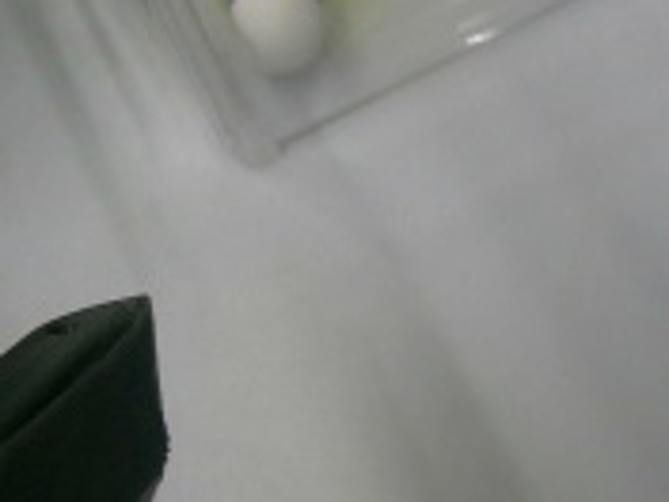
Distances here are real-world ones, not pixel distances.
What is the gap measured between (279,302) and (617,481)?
3.94 inches

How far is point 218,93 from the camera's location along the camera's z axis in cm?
26.2

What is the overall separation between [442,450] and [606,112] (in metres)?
0.11

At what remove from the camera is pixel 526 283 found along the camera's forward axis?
0.719ft

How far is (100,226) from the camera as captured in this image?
0.814 ft

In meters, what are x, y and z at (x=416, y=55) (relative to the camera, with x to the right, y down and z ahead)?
(0.026, -0.060, 0.258)

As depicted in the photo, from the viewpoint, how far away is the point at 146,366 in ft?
0.28

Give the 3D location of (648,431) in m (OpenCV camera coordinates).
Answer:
(0.078, 0.045, 0.196)

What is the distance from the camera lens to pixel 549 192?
230 mm

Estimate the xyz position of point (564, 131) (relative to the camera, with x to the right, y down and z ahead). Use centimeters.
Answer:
(6.8, -3.5, 23.8)

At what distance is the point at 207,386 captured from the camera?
0.22 metres

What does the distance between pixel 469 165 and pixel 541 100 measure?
3.1cm

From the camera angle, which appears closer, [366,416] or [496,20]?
[366,416]

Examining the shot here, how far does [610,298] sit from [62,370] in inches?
6.64

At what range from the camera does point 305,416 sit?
0.21 meters

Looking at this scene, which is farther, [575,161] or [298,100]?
[298,100]

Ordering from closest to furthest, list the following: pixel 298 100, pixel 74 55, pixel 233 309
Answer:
1. pixel 233 309
2. pixel 298 100
3. pixel 74 55

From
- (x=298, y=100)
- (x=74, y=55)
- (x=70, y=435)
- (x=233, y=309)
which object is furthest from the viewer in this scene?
(x=74, y=55)

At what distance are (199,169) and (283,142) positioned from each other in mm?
26

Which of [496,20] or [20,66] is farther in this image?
[20,66]

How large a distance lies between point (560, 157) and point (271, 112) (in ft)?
0.29

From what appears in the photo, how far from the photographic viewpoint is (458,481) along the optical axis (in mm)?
198

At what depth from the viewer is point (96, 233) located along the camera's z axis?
247mm
